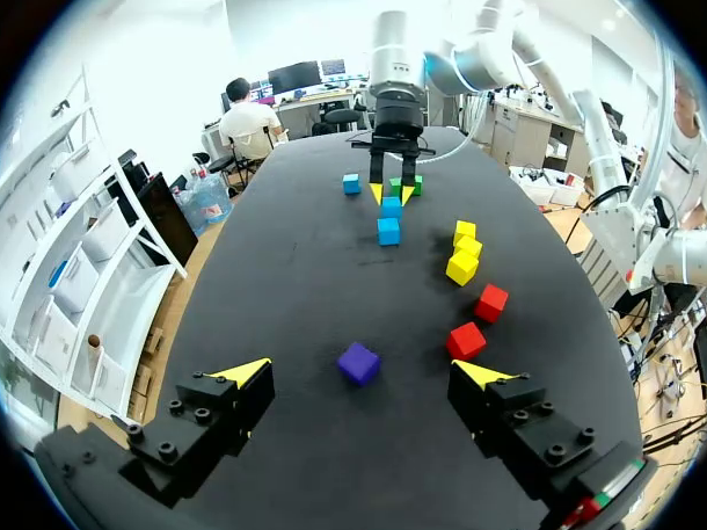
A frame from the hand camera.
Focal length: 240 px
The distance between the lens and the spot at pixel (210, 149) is 2.35m.
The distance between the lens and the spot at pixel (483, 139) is 2.03m.
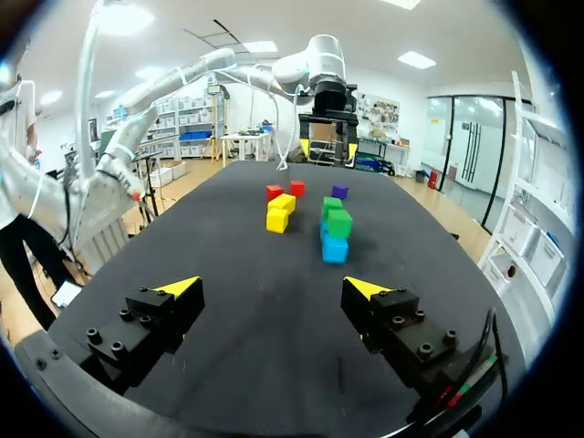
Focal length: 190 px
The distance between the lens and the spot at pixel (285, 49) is 3.01m.
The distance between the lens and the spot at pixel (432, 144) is 3.42m.
